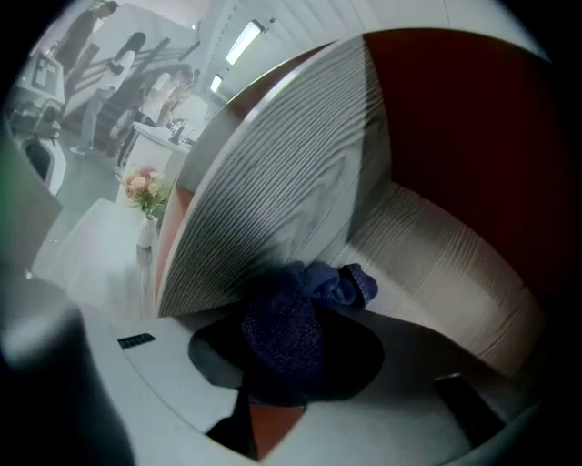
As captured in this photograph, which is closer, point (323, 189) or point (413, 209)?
point (323, 189)

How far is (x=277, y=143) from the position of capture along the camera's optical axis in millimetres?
48

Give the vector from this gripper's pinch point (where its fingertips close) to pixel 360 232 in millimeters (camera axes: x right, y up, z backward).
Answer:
(79, 51, -27)

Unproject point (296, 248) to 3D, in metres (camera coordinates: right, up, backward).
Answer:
(0.003, -0.012, -0.092)

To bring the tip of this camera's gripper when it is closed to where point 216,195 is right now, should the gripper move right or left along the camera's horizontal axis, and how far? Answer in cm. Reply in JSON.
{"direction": "left", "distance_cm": 2.0}

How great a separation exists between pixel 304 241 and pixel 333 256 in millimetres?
60

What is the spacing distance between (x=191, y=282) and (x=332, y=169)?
96 mm

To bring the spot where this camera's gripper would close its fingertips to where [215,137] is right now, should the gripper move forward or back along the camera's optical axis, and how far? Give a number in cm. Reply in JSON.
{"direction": "forward", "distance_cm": 14.4}

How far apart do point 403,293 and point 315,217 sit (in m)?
0.105

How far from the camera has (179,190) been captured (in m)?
0.241

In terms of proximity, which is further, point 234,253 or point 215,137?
point 215,137

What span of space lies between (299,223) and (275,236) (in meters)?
0.017

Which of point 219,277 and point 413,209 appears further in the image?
point 413,209

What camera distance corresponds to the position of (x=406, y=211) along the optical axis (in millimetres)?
110

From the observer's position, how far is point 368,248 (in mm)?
125

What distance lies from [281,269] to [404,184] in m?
0.146

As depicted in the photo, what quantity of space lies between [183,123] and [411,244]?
1295mm

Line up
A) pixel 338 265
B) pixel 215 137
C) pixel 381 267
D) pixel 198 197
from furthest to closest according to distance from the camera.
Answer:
pixel 215 137
pixel 338 265
pixel 381 267
pixel 198 197

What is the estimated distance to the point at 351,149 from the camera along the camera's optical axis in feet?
0.226

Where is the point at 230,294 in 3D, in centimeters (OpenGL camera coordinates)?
(-4.3, -4.6, -8.8)

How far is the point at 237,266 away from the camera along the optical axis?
71mm

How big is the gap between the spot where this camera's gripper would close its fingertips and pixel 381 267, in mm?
94

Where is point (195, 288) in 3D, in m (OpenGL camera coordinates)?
(-0.051, -0.031, -0.062)

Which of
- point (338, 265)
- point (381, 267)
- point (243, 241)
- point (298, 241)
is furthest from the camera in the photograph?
point (338, 265)

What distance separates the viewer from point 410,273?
0.095 meters

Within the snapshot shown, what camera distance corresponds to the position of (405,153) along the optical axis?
0.080m

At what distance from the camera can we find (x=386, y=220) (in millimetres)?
120
